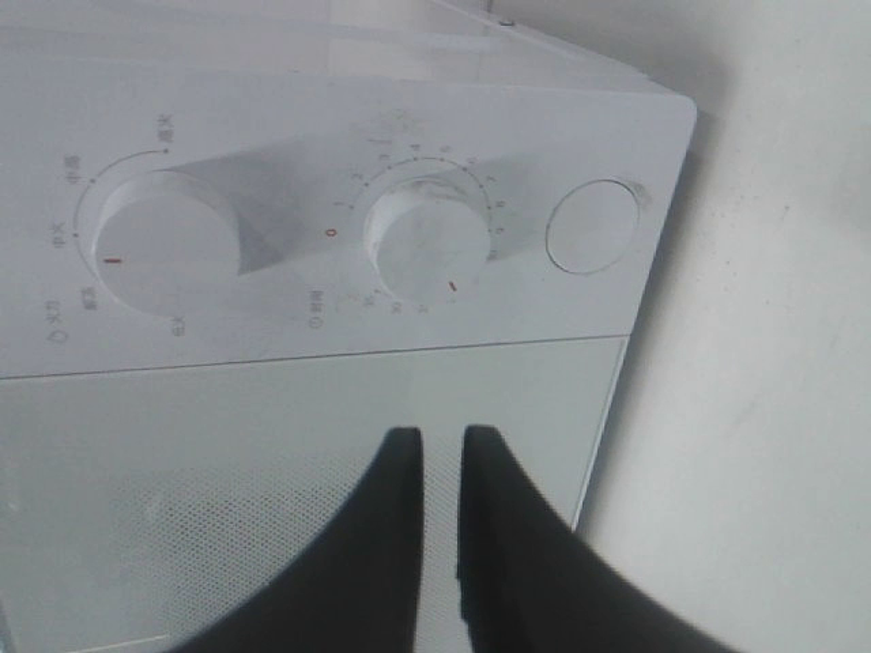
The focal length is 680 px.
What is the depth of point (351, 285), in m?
0.220
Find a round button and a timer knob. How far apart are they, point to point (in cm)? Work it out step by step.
Round button: at (592, 225), depth ≈ 23.5 cm
Timer knob: at (421, 245), depth ≈ 20.1 cm
Difference across the image ≈ 5.9 cm
Depth difference = 23.5 − 20.1 = 3.4 cm
Straight-line distance = √(difference across the image² + depth difference²) = √(5.9² + 3.4²) = 6.8 cm
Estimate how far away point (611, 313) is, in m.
0.257
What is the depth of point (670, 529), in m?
0.272
